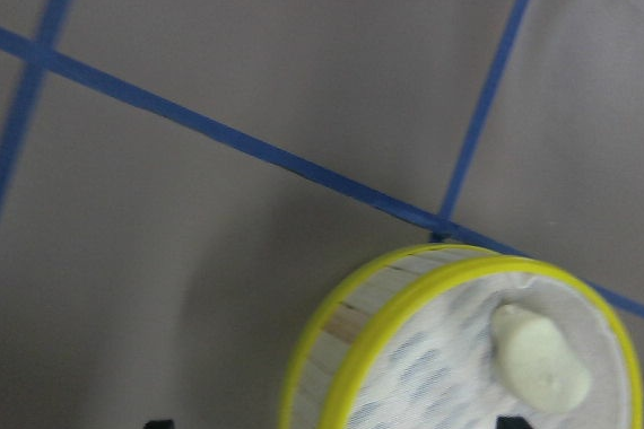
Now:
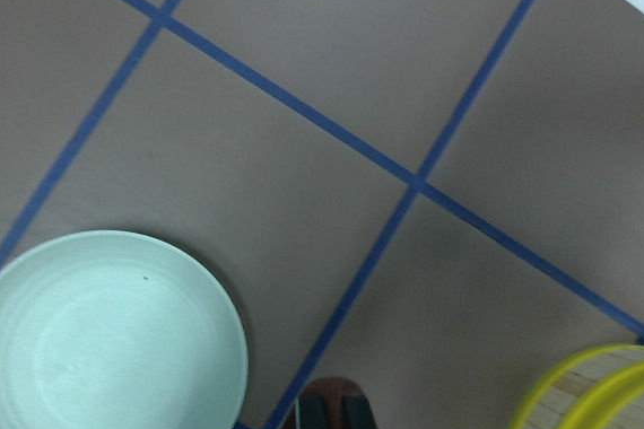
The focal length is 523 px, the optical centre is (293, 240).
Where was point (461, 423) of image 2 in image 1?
[208, 412]
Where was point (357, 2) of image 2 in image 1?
out of view
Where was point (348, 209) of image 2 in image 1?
out of view
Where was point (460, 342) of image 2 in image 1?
[181, 299]
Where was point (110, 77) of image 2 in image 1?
out of view
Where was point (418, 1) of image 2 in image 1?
out of view
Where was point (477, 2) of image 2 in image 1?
out of view
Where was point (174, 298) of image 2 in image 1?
out of view
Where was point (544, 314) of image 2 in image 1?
[300, 230]
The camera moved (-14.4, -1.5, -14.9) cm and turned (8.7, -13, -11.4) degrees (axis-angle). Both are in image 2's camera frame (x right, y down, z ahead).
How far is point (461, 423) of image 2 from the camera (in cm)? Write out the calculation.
Same point in image 1: (208, 412)
Lens distortion: small
Without the rotation = (208, 412) rotated by (-8.7, 13, 11.4) degrees = (284, 491)
Parallax in x = 284 − 461 = -177 px
Pixels from centre = 284 − 293 = -9 px
Depth = (focal length × move right − pixels from centre × move ahead) ÷ parallax = (523 × (-14.4) − (-9) × (-14.9)) ÷ (-177) = (-7531.2 − 134.1) ÷ (-177) = -7665.3 ÷ (-177) = 43.3 cm
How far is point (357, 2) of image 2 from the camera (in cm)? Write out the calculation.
Same point in image 1: out of view, so can't triangulate
Depth ≈ 42.7 cm
